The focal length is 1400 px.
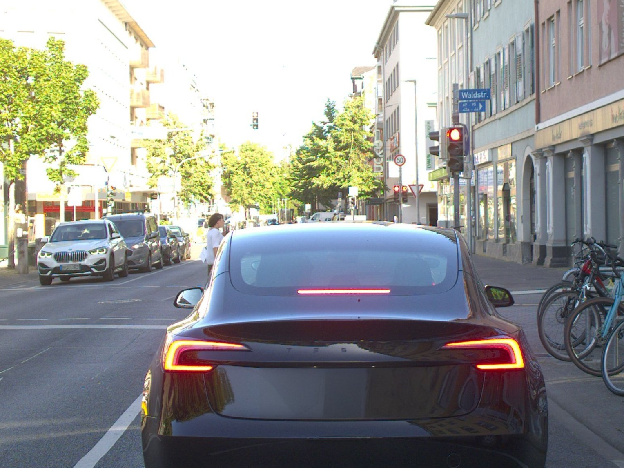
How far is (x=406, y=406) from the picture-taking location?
5732 mm

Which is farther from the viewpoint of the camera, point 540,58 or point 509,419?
point 540,58

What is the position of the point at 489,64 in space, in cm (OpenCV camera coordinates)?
(675, -639, 5303)

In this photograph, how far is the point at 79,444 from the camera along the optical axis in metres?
9.46

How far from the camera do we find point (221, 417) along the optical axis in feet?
18.9

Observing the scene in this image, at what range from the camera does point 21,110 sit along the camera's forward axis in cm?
4406

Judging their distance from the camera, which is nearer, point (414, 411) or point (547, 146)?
point (414, 411)

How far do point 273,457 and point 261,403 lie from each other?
0.23 meters

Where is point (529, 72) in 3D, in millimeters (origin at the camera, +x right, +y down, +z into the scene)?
(6707, -4954, 43017)

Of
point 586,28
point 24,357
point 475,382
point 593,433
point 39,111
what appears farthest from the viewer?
point 39,111

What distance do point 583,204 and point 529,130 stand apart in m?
7.12

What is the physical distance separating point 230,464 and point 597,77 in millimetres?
28443

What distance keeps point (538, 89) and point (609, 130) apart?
10.6 m

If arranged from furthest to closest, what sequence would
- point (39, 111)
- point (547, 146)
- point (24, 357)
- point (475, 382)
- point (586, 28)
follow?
point (39, 111) → point (547, 146) → point (586, 28) → point (24, 357) → point (475, 382)

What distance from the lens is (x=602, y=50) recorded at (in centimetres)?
3264

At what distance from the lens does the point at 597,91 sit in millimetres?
33044

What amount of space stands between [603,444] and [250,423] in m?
4.15

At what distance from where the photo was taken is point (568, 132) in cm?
3628

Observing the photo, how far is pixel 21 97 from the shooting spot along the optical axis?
43.8 meters

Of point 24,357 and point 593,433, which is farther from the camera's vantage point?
point 24,357

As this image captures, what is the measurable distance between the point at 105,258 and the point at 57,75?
11947 mm

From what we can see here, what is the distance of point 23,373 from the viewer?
13.6 meters

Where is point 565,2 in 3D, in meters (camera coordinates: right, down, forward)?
(6.72, -6.08, 36.89)
